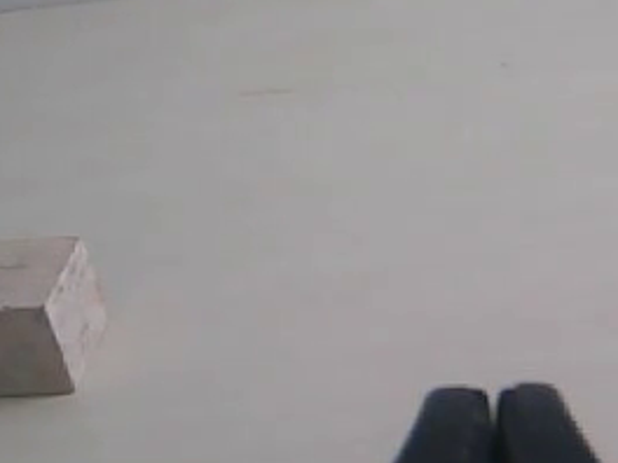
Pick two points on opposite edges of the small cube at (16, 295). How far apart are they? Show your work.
Physical size ≈ 5.1 cm
Edges: (14, 241), (20, 393)
Size in pixels = √((20 − 14)² + (393 − 241)²) = 152 px
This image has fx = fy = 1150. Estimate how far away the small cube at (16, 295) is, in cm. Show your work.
Distance = focal length × physical size ÷ size in pixels = 1150 × 5.1 ÷ 152 = 38.6 cm
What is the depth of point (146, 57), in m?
0.602
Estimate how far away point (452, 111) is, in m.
0.531
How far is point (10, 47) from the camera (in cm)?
62.2
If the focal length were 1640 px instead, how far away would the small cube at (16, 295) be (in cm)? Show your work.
Distance = focal length × physical size ÷ size in pixels = 1640 × 5.1 ÷ 152 = 55.0 cm
